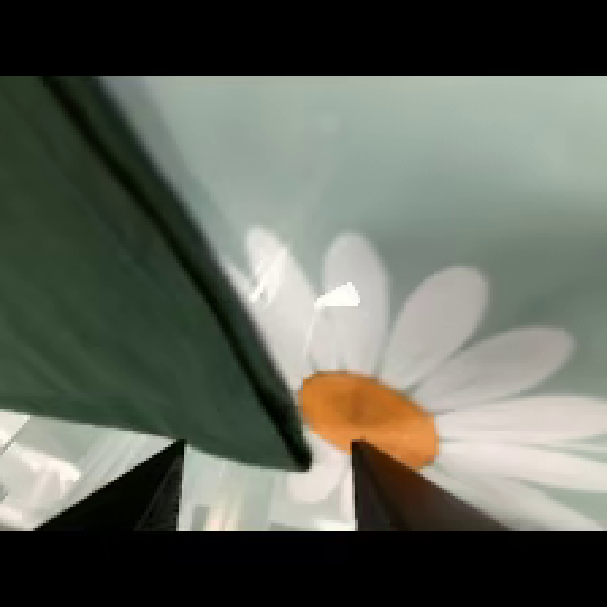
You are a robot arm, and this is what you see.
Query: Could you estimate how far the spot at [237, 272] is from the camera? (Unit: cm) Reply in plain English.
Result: In this image, the depth of the spot at [237, 272] is roughly 15.0 cm.
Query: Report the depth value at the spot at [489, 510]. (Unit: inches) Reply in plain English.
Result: The depth of the spot at [489, 510] is 6.8 in.
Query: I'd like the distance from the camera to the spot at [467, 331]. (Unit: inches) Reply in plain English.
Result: The depth of the spot at [467, 331] is 5.1 in.
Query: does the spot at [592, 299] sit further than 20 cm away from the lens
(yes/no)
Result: No.
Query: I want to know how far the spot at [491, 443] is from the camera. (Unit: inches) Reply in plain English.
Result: The z-distance from the camera to the spot at [491, 443] is 5.9 in.
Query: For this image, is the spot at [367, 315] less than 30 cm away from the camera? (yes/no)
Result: Yes.
